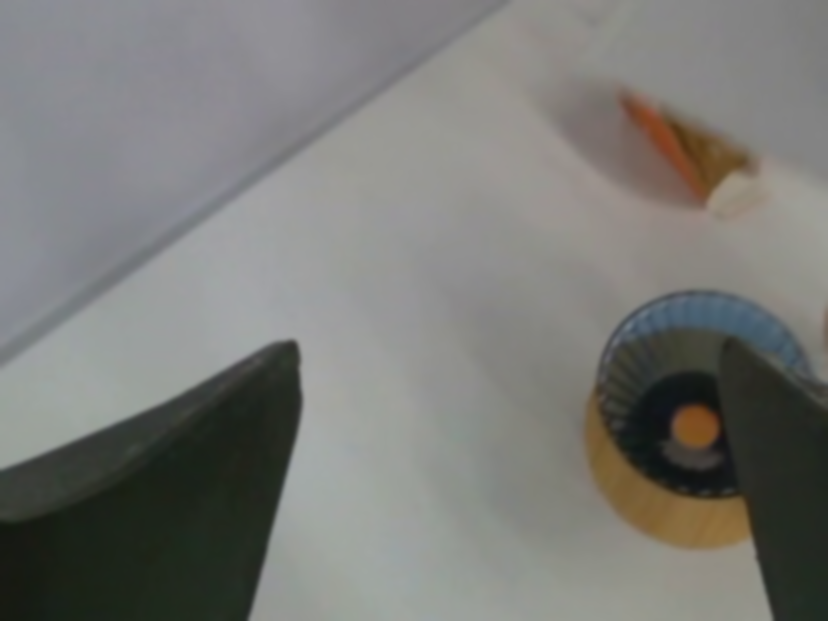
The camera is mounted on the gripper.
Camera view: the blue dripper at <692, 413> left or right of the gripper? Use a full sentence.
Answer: Relative to the end effector, the blue dripper at <692, 413> falls on the right.
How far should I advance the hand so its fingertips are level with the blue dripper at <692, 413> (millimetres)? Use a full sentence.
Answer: The blue dripper at <692, 413> lies ahead of the gripper tips, along the gripper axis, by 112 mm.
